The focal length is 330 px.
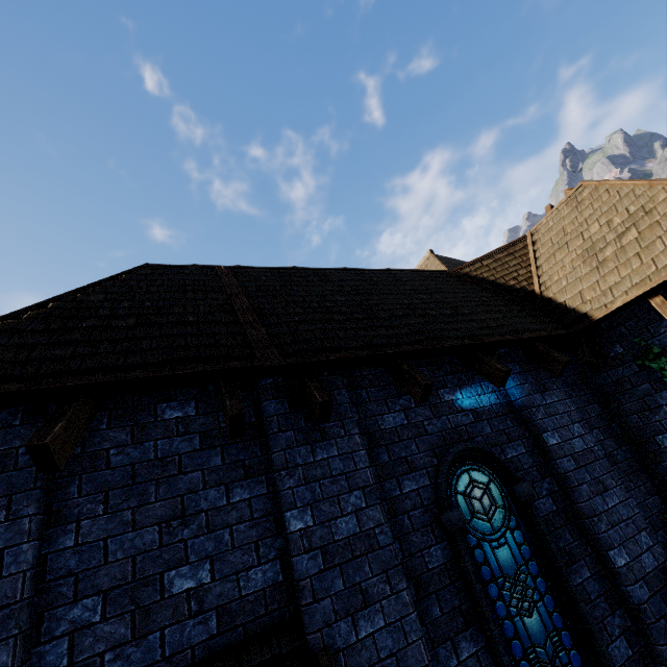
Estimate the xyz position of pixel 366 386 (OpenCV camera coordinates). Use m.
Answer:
(0.44, 0.70, 4.46)

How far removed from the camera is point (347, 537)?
3227 millimetres

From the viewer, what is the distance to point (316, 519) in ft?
10.5

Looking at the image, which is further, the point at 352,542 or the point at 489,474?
the point at 489,474

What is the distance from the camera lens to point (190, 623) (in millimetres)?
2697

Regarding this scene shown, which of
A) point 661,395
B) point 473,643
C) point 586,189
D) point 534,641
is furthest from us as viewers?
point 586,189

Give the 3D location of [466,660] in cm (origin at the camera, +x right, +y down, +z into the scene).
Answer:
(128, 314, 321)

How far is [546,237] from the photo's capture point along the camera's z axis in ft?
25.6

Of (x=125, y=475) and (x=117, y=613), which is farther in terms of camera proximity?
(x=125, y=475)

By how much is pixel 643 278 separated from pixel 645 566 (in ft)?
12.9

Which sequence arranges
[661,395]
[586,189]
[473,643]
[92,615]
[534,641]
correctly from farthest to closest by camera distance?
[586,189] → [661,395] → [534,641] → [473,643] → [92,615]

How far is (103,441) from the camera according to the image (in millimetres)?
3146

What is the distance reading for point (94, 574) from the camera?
2660 mm

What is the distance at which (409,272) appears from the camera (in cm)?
838

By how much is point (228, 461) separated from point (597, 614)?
182 inches

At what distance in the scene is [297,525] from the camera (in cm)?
313

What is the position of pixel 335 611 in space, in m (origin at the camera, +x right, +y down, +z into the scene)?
(0.01, 2.41, 2.89)

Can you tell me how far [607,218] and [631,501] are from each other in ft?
16.0

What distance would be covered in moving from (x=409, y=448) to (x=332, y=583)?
172cm

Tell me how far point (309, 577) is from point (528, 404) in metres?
3.93

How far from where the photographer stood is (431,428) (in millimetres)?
4453

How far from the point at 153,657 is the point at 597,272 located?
307 inches
